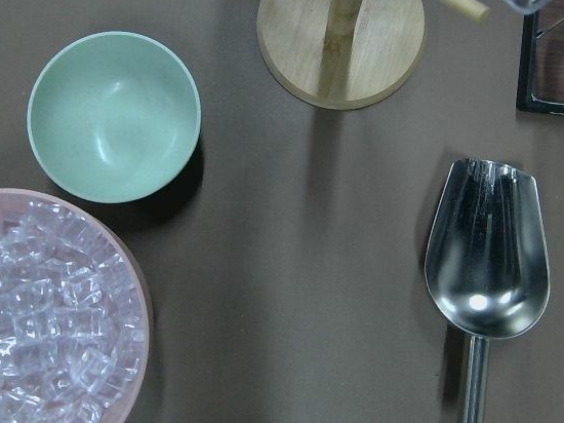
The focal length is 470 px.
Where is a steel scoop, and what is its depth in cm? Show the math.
Location: (486, 257)
Opposite edges: (429, 294), (549, 294)
Apparent span = 549 - 429 = 120 px
Actual span ~ 9.3 cm
Depth = focal length * actual span / apparent span = 470 * 9.3 / 120 = 36.4 cm
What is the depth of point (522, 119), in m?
0.418
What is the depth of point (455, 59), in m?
0.424
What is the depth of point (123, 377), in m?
0.345
